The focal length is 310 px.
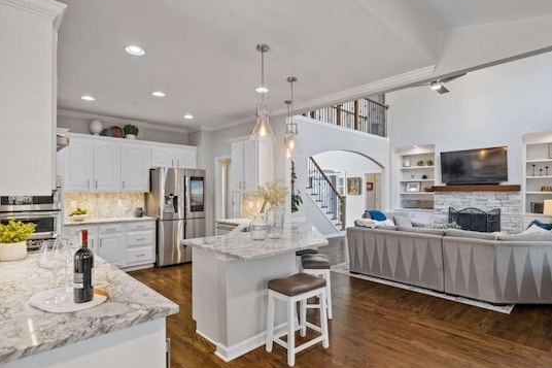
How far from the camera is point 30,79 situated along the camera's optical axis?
49.4 inches

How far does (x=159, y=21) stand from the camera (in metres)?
2.49

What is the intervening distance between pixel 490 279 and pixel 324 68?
319 centimetres

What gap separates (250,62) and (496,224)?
7.18m

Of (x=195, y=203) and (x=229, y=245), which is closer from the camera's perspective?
(x=229, y=245)

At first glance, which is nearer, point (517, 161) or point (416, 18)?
point (416, 18)

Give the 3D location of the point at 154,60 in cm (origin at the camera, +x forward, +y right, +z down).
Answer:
(324, -126, -129)

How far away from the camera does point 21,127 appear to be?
48.7 inches

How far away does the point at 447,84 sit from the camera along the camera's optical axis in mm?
8535

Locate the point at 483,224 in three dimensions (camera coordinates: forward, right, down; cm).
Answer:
(744, 503, 97)

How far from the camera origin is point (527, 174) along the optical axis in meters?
7.25

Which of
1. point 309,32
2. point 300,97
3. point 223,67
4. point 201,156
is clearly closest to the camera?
point 309,32

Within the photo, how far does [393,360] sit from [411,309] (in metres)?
1.22

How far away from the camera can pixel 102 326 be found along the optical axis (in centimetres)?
121

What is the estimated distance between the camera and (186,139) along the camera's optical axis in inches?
275

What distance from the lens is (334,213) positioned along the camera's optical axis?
9.36 m

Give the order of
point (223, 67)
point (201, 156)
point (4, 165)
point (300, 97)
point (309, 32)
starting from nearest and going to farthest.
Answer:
point (4, 165)
point (309, 32)
point (223, 67)
point (300, 97)
point (201, 156)

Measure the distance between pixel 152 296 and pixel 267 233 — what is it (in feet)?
5.56

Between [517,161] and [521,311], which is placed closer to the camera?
[521,311]

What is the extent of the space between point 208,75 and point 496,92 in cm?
738

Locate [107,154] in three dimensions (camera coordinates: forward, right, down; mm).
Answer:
(5501, -2974, -528)

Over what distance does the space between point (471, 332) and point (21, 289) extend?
12.1ft

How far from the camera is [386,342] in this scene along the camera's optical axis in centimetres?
284
